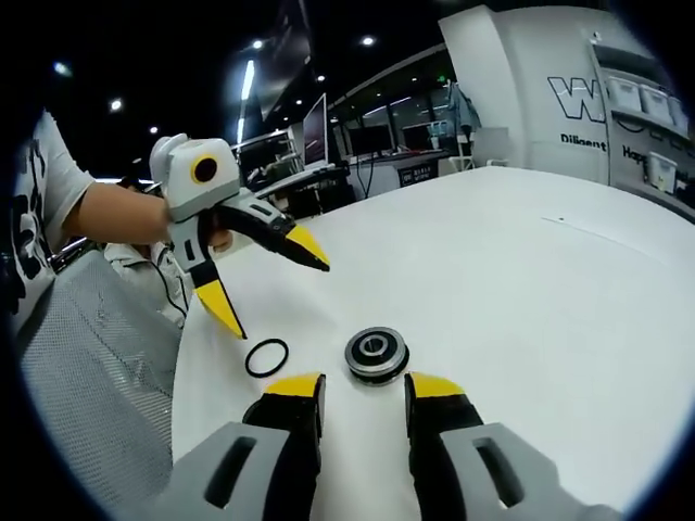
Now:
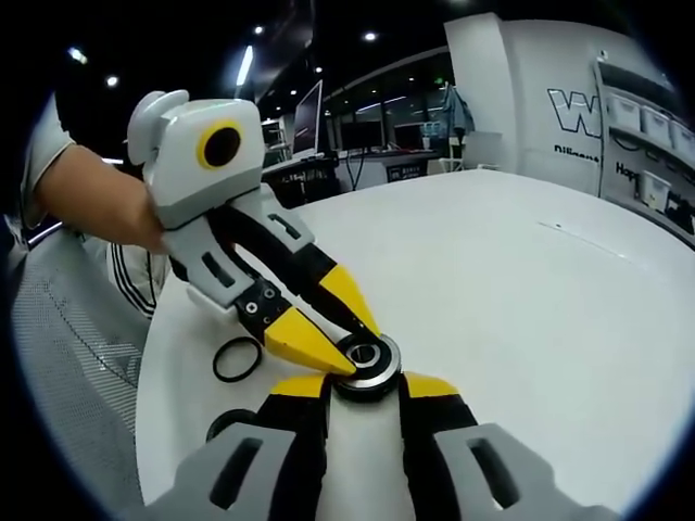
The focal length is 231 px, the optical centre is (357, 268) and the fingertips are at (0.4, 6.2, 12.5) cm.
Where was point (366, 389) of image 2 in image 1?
[376, 374]
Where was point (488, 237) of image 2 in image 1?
[490, 237]
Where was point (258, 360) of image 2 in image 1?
[286, 358]
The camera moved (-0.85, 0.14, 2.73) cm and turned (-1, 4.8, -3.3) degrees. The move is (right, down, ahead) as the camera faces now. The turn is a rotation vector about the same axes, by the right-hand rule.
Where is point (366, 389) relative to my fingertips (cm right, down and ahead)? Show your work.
Same point in image 1: (376, 374)
Lens distortion: too large to triangulate
Depth by eye ≈ 10.7 cm
Right of the camera ≈ 0.5 cm
Down from the camera ≈ 6.3 cm
Offset = (right, down, depth) − fingertips = (0.5, 6.3, 10.7) − (0.4, 6.2, 12.5) = (0.1, 0.1, -1.8) cm
Would closing now pinch that exact spot? yes
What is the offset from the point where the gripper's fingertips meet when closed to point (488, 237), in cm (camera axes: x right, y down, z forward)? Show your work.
Same point in image 1: (490, 237)
Lens distortion: too large to triangulate
Depth by eye ≈ 26.8 cm
Right of the camera ≈ 17.2 cm
Down from the camera ≈ -4.1 cm
Offset = (right, down, depth) − fingertips = (17.2, -4.1, 26.8) − (0.4, 6.2, 12.5) = (16.8, -10.3, 14.3) cm
Would closing now pinch that exact spot? no
